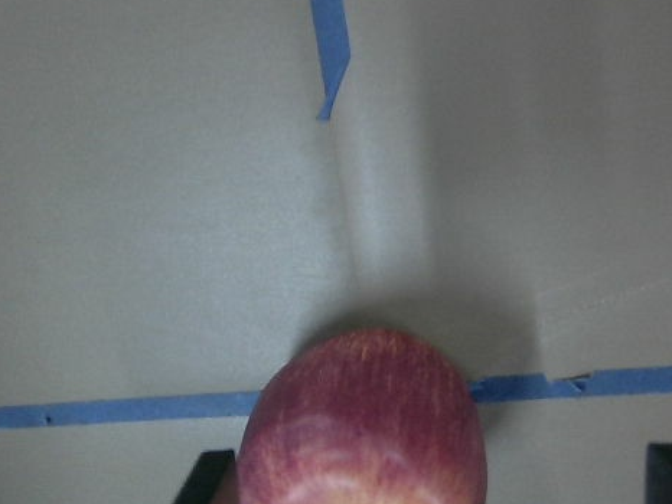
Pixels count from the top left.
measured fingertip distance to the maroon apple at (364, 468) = 2.4 centimeters
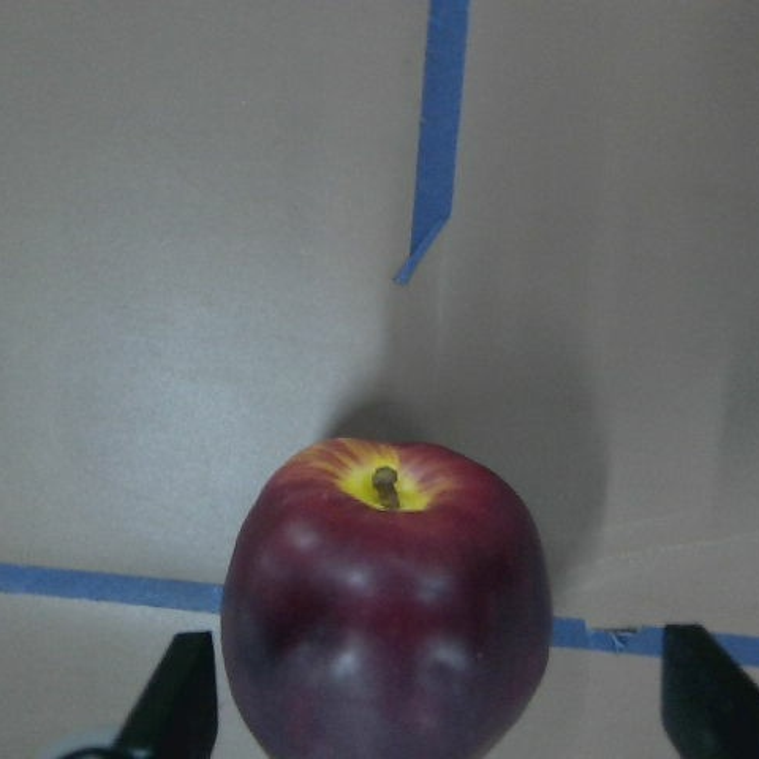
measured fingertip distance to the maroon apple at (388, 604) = 2.1 centimeters
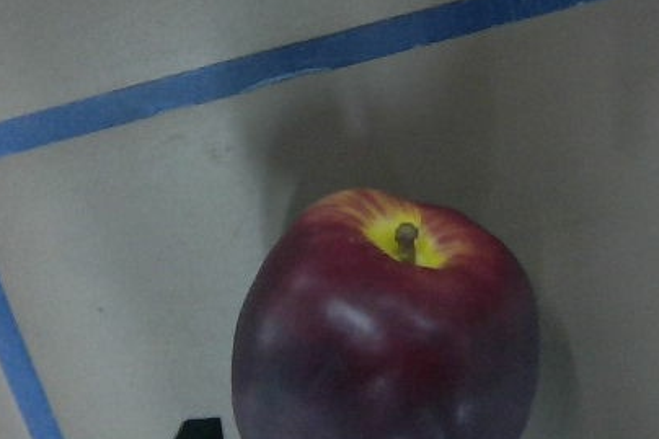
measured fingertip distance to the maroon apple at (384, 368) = 1.9 centimeters
